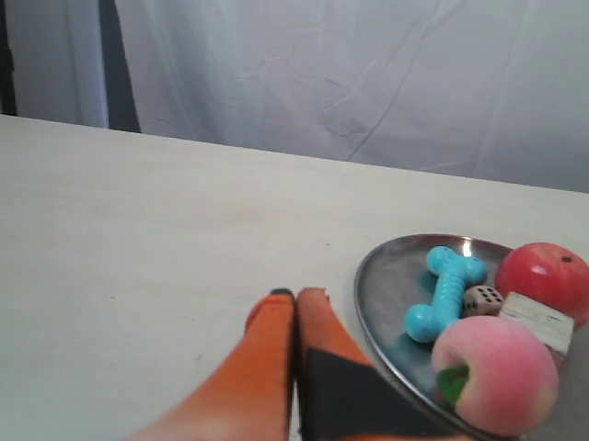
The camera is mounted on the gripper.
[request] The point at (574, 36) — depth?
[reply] 74.8 cm
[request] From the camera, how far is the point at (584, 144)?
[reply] 84.0 cm
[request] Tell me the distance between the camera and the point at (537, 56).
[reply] 77.0 cm
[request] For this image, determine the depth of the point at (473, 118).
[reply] 83.1 cm
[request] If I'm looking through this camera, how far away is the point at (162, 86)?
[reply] 85.8 cm
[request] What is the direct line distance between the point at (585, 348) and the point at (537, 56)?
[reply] 54.3 cm
